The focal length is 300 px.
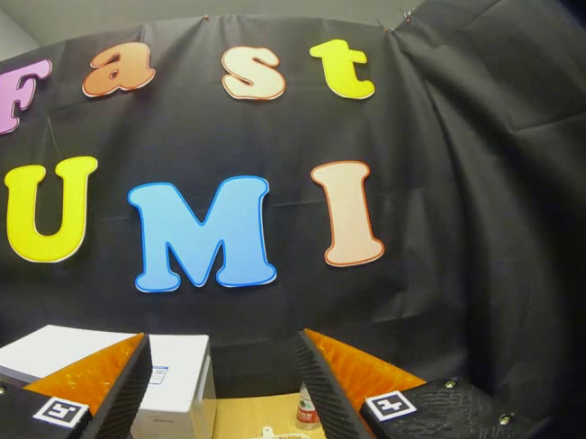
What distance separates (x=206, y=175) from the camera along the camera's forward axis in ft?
2.202

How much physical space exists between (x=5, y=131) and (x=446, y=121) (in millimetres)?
1369

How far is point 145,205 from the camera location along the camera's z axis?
625 millimetres

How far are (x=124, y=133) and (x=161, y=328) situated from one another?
58.0 centimetres

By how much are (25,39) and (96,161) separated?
2.024m

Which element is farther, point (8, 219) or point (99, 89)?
point (99, 89)

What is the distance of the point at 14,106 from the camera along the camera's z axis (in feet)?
1.667

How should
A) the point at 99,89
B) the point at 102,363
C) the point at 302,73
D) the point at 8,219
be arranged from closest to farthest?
the point at 102,363 → the point at 8,219 → the point at 99,89 → the point at 302,73

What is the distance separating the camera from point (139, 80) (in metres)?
0.637

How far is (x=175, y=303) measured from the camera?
0.625m

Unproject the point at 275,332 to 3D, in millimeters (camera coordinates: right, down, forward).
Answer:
(-29, 321, 678)

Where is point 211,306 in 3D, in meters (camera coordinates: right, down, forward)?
(-0.188, 0.240, 0.647)

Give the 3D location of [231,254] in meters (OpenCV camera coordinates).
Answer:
(-0.144, 0.094, 0.672)

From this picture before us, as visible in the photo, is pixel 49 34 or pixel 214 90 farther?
pixel 49 34

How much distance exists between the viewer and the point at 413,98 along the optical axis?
0.821 metres

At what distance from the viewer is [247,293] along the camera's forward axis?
0.673 m

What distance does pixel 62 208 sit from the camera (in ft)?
1.810

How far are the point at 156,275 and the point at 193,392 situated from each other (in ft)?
1.227

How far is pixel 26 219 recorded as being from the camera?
0.512 meters

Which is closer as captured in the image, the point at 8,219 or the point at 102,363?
the point at 102,363

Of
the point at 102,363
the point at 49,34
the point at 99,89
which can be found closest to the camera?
the point at 102,363

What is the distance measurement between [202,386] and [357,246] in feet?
1.727

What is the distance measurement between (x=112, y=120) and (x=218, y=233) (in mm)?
449
